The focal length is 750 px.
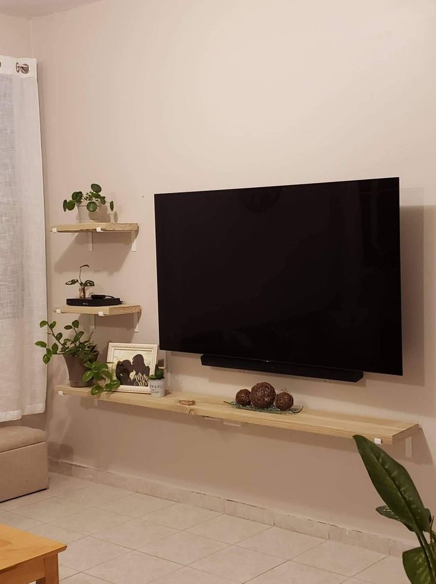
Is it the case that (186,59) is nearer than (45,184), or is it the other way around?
(186,59)

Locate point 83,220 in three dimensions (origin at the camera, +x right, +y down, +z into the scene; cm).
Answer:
(-75, -40, 421)

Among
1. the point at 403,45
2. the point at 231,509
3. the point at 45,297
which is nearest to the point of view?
the point at 403,45

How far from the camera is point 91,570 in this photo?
3096 millimetres

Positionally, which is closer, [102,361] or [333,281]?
[333,281]

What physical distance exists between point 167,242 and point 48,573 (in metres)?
1.79

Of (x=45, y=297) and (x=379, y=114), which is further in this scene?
(x=45, y=297)

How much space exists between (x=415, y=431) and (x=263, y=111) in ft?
5.24

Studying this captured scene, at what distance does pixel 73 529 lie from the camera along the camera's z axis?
3.57 m

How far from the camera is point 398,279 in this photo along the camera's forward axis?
2.98 metres

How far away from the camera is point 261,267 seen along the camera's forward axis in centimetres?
341

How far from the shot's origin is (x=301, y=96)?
338 cm

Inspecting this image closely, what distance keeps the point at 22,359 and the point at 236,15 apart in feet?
7.39

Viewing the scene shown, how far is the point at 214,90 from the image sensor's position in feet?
12.1

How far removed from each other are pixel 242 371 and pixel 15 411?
4.83 feet

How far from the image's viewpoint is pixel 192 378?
153 inches

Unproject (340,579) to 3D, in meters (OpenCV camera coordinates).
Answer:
(0.48, 1.13, 2.97)

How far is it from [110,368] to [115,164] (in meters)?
1.11

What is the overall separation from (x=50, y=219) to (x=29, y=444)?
4.36ft

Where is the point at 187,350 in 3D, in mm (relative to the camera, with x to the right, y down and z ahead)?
(-152, 294, 3752)

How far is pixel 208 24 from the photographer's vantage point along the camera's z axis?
3.68 metres

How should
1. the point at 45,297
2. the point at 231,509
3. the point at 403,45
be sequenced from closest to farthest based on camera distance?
1. the point at 403,45
2. the point at 231,509
3. the point at 45,297

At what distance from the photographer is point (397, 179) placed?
295cm
